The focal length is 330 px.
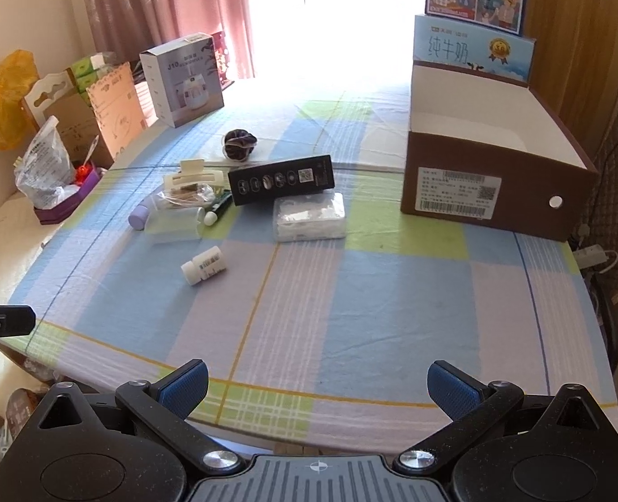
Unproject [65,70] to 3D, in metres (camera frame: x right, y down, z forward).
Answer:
(-1.188, -0.922, 1.143)

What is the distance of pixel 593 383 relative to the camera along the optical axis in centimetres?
22.2

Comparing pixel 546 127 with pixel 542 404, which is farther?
pixel 546 127

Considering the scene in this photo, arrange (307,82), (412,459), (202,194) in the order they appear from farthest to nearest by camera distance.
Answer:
(307,82), (202,194), (412,459)

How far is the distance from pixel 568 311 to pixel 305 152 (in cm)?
44.1

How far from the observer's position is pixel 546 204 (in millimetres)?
331

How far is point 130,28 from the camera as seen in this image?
4.577 feet

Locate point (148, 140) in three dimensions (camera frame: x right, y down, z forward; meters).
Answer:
(-0.348, -0.247, 0.644)

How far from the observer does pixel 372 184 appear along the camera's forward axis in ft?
1.52

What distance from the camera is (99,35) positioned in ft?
4.57

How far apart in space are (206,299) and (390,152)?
0.37 meters

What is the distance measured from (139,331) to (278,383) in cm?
16.1

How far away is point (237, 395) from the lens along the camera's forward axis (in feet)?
0.85

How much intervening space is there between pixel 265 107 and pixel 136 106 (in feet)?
3.45

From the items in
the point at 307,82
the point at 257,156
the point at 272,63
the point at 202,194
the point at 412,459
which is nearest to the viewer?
the point at 412,459

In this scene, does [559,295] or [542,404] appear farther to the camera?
[559,295]

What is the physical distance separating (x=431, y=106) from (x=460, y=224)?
0.34 metres

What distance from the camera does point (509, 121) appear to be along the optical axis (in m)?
0.56

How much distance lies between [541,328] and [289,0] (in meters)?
1.83

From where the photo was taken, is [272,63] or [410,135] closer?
[410,135]

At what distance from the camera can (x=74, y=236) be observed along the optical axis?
17.29 inches

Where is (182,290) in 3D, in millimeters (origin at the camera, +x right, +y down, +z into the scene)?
(-139, 41, 348)

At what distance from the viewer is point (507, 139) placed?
1.797ft
